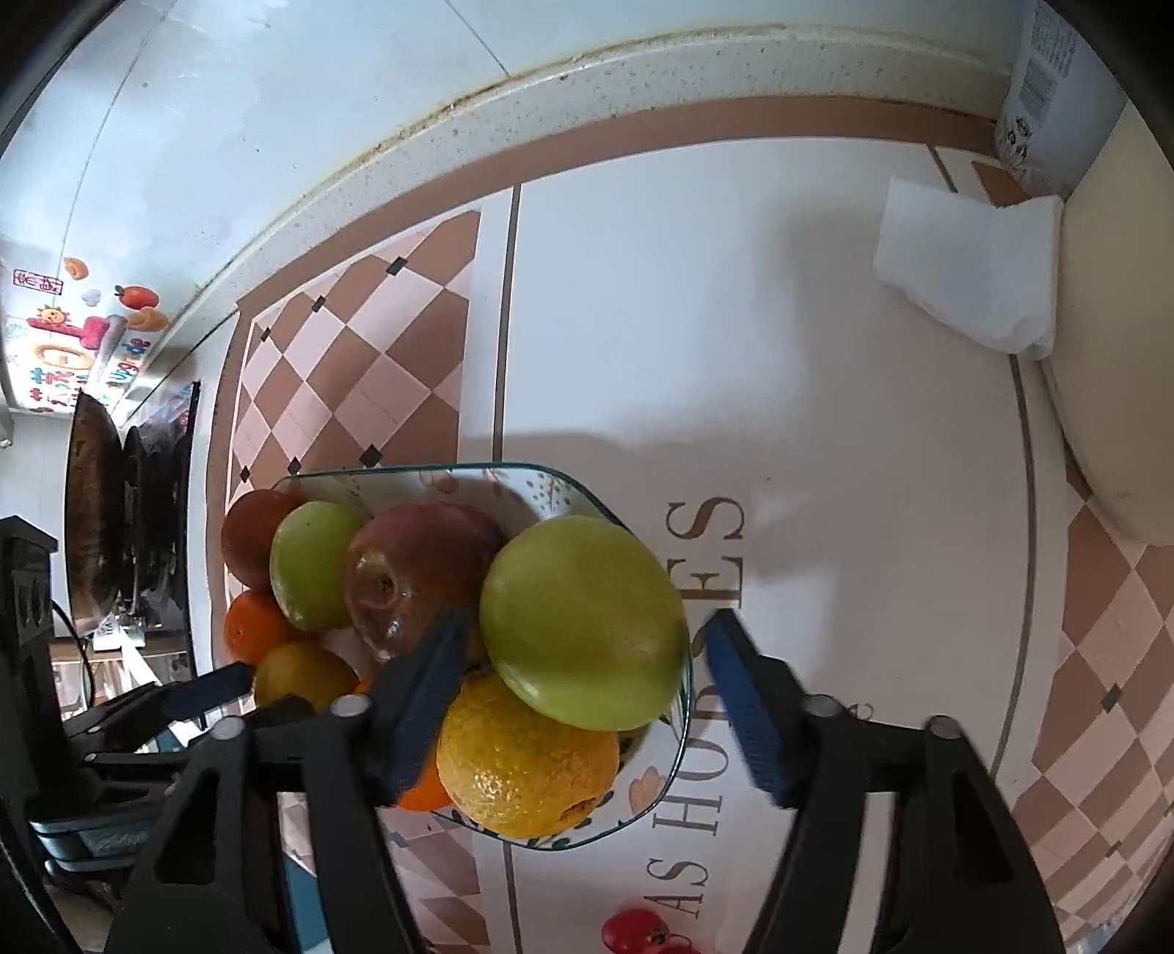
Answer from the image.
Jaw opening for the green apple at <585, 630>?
2.1 inches
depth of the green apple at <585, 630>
4.0 inches
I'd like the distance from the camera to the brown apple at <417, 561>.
5.2 inches
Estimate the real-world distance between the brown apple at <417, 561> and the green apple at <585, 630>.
2.4 inches
